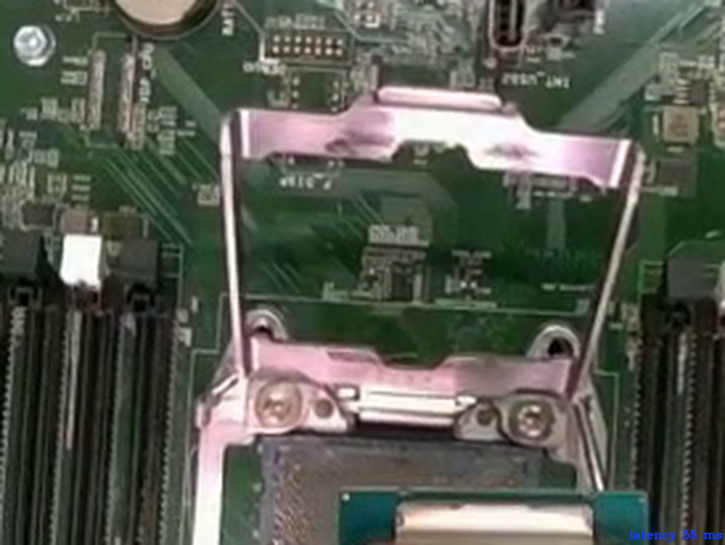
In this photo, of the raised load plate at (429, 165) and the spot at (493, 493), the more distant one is the raised load plate at (429, 165).
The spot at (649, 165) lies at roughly 19.8 cm from the camera.
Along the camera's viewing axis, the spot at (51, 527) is 19.9 cm out.
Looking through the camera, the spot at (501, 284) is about 19.9 cm away.
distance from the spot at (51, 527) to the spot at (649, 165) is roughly 13.1 cm
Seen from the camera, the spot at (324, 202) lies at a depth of 20.0 cm.
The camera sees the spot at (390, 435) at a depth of 19.5 cm.
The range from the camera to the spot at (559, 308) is 19.9 cm.
